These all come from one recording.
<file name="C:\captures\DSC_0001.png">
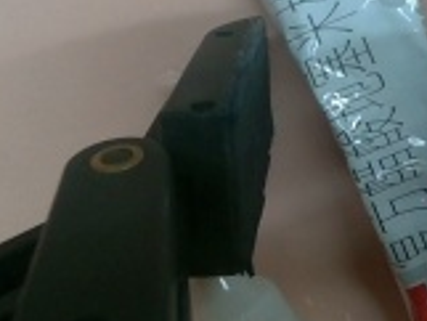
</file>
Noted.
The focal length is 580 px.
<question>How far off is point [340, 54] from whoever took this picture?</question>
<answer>92 mm.</answer>
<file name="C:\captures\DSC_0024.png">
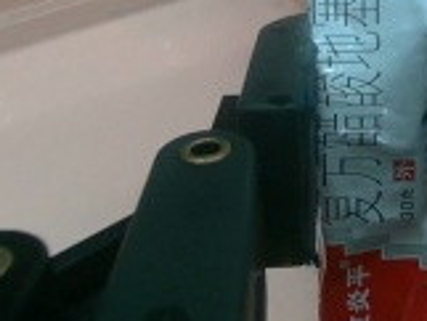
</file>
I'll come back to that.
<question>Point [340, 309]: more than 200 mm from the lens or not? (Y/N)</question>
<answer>N.</answer>
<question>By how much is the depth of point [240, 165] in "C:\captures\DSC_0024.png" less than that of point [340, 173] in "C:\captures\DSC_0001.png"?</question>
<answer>35 mm.</answer>
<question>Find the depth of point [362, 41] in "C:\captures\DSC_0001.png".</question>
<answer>91 mm.</answer>
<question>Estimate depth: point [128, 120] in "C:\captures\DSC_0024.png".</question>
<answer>238 mm.</answer>
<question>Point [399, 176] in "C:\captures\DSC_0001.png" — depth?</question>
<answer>93 mm.</answer>
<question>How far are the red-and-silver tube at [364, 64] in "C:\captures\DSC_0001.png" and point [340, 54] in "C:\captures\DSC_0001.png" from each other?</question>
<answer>4 mm.</answer>
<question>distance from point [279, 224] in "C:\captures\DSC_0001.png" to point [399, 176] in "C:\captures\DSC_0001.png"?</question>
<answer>28 mm.</answer>
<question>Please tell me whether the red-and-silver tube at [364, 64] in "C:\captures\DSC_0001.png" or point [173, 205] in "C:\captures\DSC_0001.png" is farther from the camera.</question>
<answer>The red-and-silver tube at [364, 64] in "C:\captures\DSC_0001.png".</answer>
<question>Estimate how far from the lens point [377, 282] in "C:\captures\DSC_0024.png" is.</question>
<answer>99 mm.</answer>
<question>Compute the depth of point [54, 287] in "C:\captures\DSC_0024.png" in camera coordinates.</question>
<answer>71 mm.</answer>
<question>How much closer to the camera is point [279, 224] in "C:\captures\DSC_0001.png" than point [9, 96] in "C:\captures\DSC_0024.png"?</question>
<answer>138 mm.</answer>
